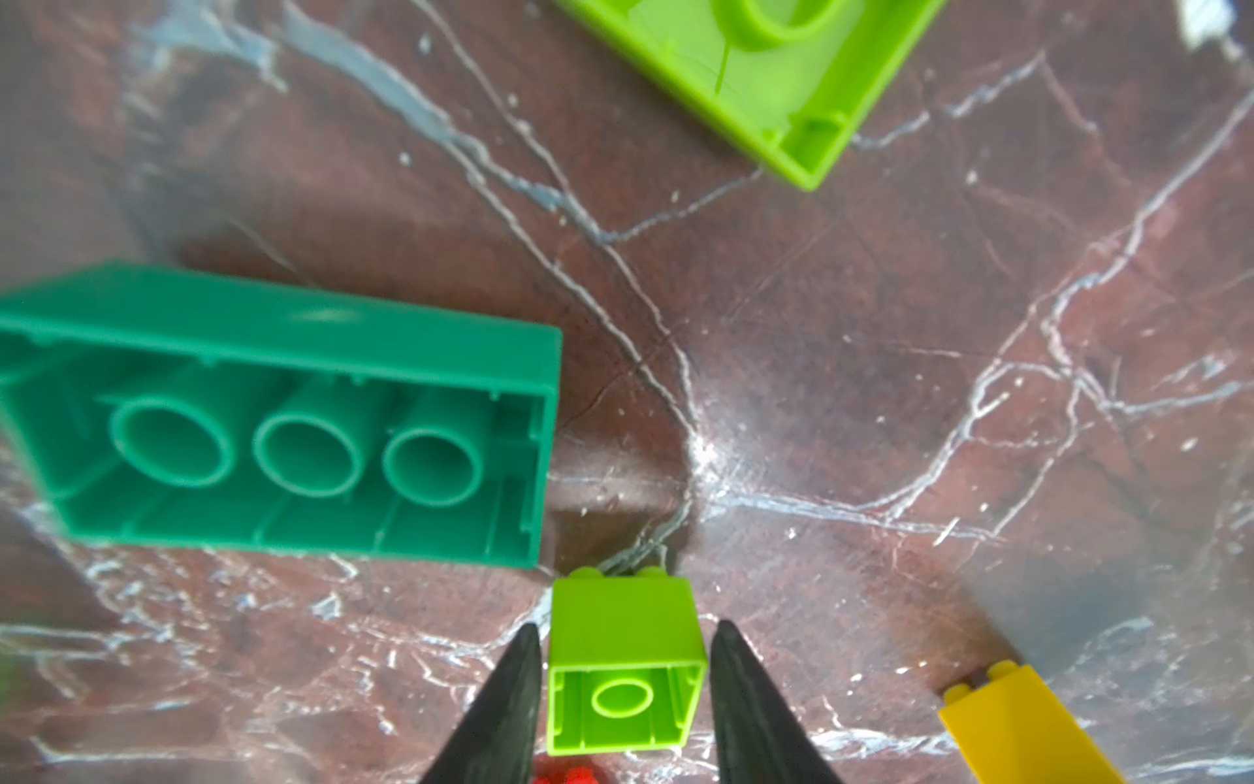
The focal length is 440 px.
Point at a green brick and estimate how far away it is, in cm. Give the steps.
Position in the image: (224, 412)
Edge pixels: (265, 549), (282, 286)
Apparent size = √((282 - 265)² + (549 - 286)²) = 264 px
Real size ≈ 3.5 cm
Distance = focal length × real size / apparent size = 440 × 3.5 / 264 = 5.8 cm
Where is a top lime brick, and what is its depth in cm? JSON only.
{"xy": [786, 69], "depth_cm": 6.0}
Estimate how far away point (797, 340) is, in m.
0.083
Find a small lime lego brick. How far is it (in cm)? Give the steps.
Position in the image: (629, 665)
Edge pixels: (549, 661), (707, 661)
Apparent size = 707 - 549 = 158 px
Real size ≈ 2.9 cm
Distance = focal length × real size / apparent size = 440 × 2.9 / 158 = 8.1 cm
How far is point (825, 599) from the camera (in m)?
0.121
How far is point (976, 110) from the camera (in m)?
0.067
